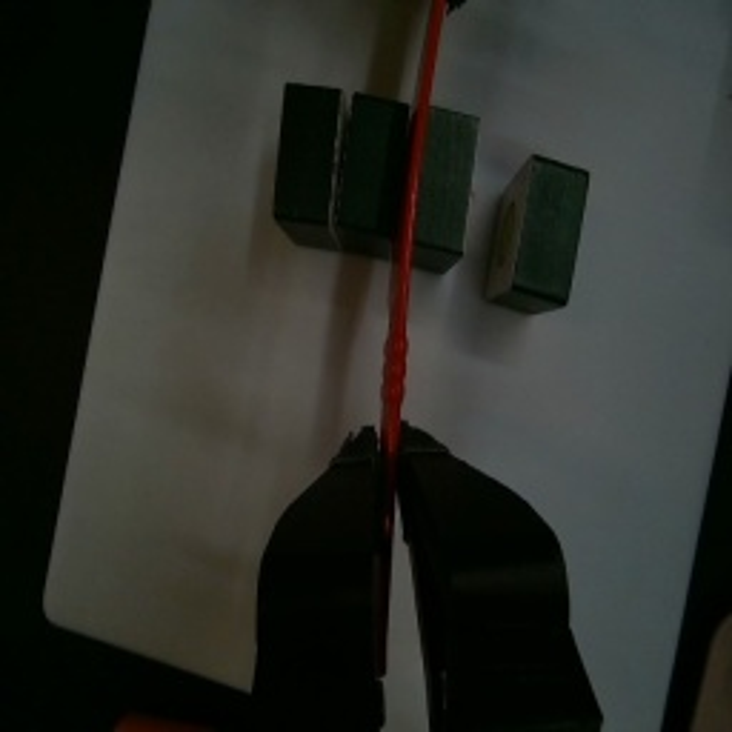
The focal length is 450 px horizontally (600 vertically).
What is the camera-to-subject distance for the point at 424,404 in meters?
0.176

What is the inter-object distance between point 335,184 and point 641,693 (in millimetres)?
186

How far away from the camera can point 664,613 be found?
17.5cm

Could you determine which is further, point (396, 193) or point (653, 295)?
point (653, 295)

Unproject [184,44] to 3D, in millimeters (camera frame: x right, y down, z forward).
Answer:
(-73, -96, 176)

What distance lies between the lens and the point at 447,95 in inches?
6.89

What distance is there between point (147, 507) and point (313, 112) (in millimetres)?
129

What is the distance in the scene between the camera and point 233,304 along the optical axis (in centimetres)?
17.6

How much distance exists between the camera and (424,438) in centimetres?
11.3

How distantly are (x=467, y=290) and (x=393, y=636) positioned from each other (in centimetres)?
10.6

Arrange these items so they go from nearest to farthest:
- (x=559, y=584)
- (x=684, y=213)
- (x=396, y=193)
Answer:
1. (x=559, y=584)
2. (x=396, y=193)
3. (x=684, y=213)

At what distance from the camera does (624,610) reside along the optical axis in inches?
6.89

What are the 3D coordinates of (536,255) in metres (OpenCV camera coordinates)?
(0.053, -0.027, 0.143)

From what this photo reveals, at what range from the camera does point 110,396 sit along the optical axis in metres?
0.177

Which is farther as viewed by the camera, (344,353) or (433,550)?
(344,353)

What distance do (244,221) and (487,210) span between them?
0.314 feet

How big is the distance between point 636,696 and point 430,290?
0.476 feet

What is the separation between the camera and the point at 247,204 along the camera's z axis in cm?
17.6

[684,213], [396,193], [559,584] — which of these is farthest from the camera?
[684,213]

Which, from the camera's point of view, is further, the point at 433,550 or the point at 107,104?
the point at 107,104

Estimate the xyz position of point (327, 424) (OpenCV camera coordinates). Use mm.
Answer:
(-16, 17, 176)

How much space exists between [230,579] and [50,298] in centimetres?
11.1

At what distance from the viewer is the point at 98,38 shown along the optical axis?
0.176m
